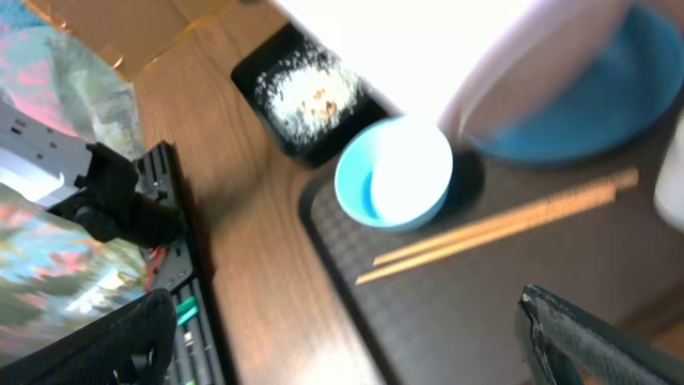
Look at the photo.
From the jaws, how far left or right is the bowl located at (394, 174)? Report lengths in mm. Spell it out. sixty millimetres right
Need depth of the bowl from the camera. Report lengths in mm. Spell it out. three hundred eighty-eight millimetres
